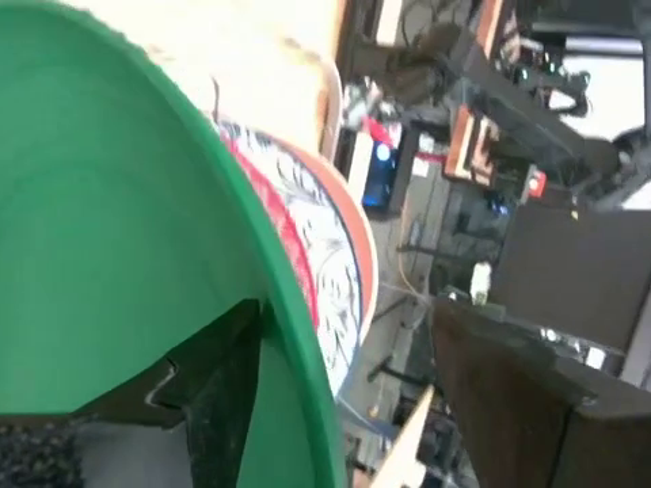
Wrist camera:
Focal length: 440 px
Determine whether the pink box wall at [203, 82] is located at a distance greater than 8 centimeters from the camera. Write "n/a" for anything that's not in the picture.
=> n/a
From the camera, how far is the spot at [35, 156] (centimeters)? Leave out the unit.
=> 15.5
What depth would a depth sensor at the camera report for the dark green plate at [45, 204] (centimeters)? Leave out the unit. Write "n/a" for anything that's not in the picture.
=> 15.9
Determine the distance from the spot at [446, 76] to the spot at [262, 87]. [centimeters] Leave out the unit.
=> 21.4
